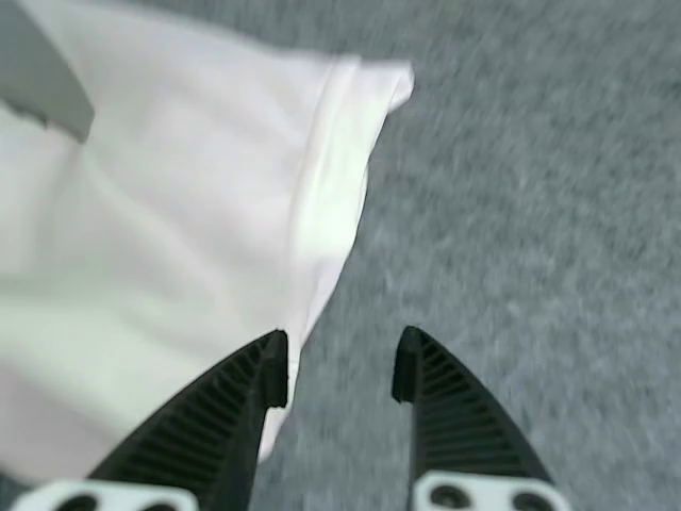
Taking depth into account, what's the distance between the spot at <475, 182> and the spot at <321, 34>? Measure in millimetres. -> About 93 millimetres
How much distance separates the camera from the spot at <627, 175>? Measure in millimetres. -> About 202 millimetres
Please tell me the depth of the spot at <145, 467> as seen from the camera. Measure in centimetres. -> About 8.0 centimetres
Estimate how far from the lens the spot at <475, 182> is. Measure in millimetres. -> About 199 millimetres
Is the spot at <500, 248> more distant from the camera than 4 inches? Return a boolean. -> True
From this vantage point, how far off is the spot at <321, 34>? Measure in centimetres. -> About 21.3 centimetres
